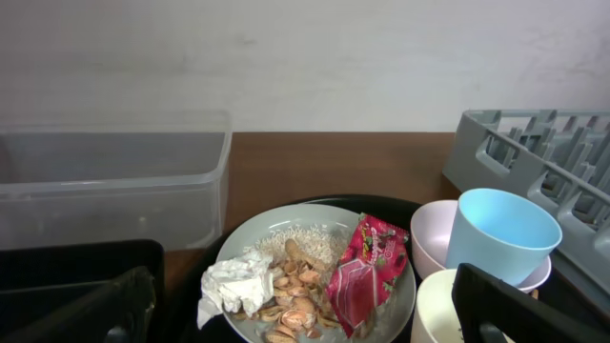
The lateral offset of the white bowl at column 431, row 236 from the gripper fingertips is 13.5cm right.
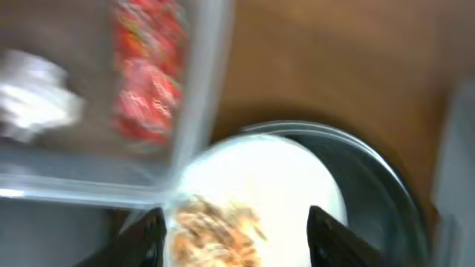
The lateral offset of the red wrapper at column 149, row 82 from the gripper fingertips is 8.4cm left.
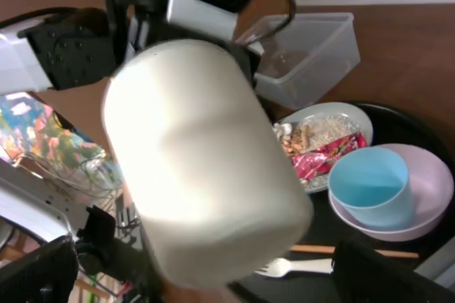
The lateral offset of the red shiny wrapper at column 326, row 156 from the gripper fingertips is 17.8cm right.
